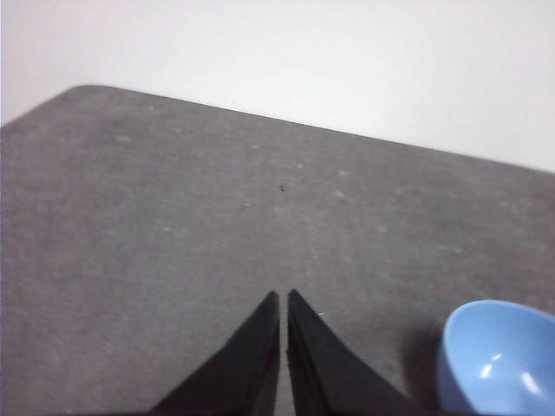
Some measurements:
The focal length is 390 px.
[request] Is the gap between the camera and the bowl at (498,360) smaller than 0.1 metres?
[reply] No
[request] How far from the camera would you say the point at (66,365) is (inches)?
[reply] 9.1 inches
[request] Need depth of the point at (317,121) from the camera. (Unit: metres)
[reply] 0.726 metres
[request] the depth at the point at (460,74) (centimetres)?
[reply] 69.5 centimetres
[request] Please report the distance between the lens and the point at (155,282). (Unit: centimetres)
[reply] 30.4 centimetres
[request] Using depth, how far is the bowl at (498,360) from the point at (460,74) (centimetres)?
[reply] 55.5 centimetres
